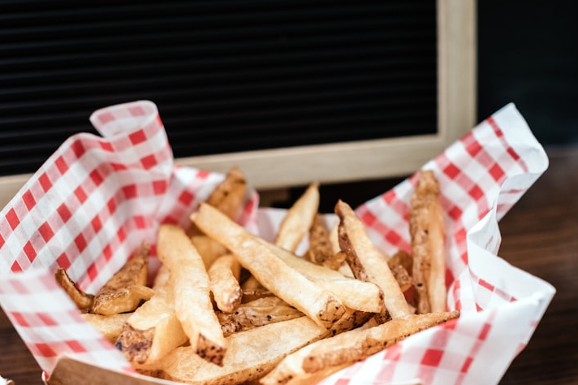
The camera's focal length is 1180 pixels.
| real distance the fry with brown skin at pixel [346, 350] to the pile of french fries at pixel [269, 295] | 0.080 meters |
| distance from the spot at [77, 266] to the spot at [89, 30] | 0.172 meters |
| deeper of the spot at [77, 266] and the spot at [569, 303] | the spot at [569, 303] |
